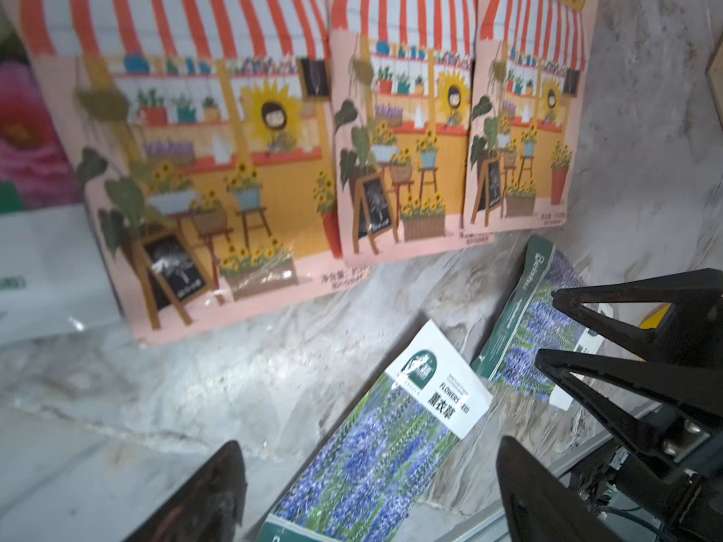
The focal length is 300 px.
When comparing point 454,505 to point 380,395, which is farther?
point 454,505

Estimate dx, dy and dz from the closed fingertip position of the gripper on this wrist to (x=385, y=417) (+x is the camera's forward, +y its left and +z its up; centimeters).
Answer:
(10.7, -1.2, -3.9)

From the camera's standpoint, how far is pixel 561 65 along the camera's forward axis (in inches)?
8.16

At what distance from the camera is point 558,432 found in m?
0.313

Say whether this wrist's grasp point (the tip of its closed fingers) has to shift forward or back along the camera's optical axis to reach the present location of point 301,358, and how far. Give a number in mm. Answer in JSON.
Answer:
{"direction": "forward", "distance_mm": 74}

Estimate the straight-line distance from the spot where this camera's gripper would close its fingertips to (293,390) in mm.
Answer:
87

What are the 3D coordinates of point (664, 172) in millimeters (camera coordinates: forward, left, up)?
(299, -305, 93)

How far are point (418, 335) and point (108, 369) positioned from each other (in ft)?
0.518

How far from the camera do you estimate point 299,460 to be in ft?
0.590

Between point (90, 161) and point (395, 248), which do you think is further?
point (395, 248)

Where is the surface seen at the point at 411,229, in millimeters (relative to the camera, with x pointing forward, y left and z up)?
(178, -29, 22)

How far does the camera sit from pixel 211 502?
7.3cm

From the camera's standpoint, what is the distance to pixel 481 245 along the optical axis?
0.686 ft

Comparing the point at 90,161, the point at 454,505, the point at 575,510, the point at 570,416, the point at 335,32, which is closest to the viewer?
the point at 575,510

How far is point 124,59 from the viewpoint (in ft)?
0.369

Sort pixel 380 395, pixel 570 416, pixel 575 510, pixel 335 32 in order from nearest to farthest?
pixel 575 510, pixel 335 32, pixel 380 395, pixel 570 416

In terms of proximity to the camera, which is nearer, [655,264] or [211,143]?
[211,143]

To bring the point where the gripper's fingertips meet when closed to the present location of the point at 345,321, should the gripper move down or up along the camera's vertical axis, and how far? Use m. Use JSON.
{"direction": "up", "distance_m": 0.026}

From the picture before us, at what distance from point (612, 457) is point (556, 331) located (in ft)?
0.850

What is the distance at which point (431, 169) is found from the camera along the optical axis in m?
0.176

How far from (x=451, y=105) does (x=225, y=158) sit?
123 mm

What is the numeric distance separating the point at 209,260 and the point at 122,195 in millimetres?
37

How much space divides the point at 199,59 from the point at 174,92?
0.015 metres

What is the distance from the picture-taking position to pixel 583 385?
0.160m

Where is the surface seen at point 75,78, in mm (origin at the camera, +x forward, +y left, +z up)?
(109, 96, 61)

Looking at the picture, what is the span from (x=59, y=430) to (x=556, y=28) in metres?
0.333

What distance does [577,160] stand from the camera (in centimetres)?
23.6
